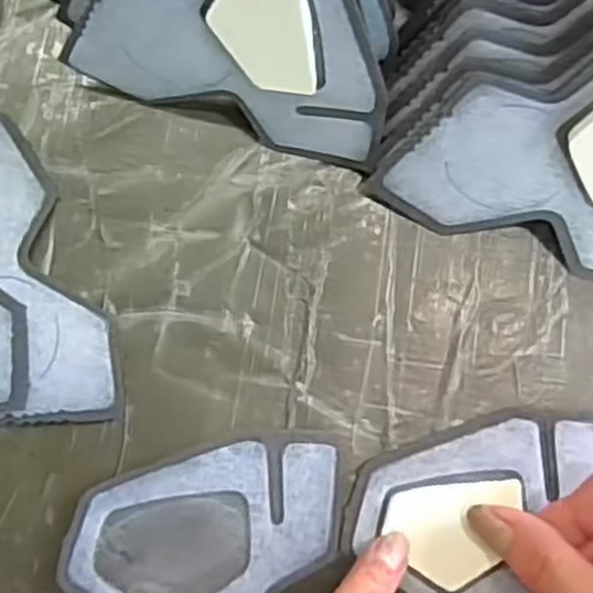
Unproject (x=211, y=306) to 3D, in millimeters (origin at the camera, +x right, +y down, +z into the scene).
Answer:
(-35, 4, 312)

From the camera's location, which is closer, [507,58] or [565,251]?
[507,58]

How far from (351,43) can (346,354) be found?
0.404 feet

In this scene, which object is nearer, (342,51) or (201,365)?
(342,51)

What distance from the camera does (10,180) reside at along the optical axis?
0.307 m

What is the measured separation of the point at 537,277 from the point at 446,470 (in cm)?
8.6

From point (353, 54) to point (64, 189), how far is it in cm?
13.3

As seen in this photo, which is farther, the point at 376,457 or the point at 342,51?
the point at 376,457

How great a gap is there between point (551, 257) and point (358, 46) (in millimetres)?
124

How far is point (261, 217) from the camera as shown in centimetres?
31.4

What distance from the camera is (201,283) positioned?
1.025ft

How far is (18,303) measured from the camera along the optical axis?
30.3 cm

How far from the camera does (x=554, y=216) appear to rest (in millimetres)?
299

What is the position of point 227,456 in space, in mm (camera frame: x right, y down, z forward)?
(-27, 61, 306)

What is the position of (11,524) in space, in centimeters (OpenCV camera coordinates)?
(-10.9, 8.6, 30.2)

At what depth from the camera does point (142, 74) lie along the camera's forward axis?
0.294 meters

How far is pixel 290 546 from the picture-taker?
304 millimetres

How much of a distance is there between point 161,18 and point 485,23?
11.8 centimetres

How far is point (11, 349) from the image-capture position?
30.0cm

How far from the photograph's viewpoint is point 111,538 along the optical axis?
0.987 feet

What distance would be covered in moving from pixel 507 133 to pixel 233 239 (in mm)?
116
